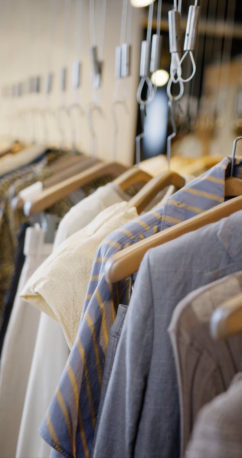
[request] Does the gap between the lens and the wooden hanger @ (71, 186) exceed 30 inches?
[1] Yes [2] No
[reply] 1
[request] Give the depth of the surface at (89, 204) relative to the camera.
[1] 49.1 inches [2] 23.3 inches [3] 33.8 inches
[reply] 1
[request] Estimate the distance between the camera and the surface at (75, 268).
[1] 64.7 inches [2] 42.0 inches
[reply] 2
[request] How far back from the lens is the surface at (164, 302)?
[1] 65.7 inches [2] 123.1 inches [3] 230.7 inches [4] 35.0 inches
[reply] 4
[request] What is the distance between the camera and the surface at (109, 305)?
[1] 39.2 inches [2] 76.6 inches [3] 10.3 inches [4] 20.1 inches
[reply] 1
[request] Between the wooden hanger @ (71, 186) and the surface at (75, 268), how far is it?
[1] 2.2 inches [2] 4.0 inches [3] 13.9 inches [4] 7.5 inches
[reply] 3
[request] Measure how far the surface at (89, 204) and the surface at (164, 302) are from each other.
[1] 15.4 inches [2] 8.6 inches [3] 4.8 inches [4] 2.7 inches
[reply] 1
